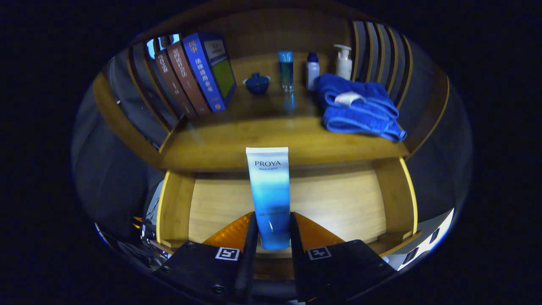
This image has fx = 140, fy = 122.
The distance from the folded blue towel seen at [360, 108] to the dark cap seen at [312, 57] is 20.1 cm.
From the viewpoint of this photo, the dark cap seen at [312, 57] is 24.6 cm away.
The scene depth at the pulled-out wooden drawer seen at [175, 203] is 24.5 cm.
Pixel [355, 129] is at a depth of 22.3 cm.
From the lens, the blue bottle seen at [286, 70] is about 28.7 cm away.
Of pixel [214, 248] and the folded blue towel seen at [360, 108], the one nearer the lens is pixel [214, 248].
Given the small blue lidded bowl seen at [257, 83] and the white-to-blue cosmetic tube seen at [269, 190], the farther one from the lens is the small blue lidded bowl.
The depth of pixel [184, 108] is 29.8 cm.
